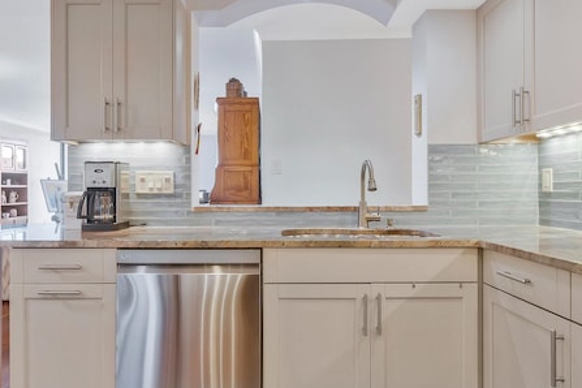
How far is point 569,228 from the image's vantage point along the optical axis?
7.47ft

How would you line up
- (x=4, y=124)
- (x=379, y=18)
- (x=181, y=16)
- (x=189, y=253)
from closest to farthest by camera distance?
(x=189, y=253) < (x=181, y=16) < (x=379, y=18) < (x=4, y=124)

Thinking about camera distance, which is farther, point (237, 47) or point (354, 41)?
point (237, 47)

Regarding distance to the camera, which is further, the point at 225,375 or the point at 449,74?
the point at 449,74

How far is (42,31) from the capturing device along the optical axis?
372 cm

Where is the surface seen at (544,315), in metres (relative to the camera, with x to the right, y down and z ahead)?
(0.81, 0.39, 1.50)

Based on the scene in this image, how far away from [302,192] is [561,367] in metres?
2.42

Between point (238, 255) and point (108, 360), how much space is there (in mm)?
697

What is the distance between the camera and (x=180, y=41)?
2288 millimetres

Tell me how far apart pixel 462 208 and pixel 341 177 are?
1246 mm

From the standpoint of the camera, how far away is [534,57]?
2037mm

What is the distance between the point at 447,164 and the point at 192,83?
147cm

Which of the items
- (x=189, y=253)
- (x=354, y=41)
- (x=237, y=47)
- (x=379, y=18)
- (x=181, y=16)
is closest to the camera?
(x=189, y=253)

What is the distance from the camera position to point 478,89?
2.53 meters

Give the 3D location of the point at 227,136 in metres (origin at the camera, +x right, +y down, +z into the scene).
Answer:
(-0.60, -0.54, 4.23)

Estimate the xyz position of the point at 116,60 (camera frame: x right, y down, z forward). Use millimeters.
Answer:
(-853, -651, 2195)

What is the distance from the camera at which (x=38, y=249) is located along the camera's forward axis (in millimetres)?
1857

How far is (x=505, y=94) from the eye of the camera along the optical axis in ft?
7.45

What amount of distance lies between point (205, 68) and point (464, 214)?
12.1ft

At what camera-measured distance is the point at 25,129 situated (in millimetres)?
8908

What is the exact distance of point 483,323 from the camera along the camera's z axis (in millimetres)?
1914

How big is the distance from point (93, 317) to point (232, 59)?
3579 millimetres

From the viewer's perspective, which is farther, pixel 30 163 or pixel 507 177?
pixel 30 163
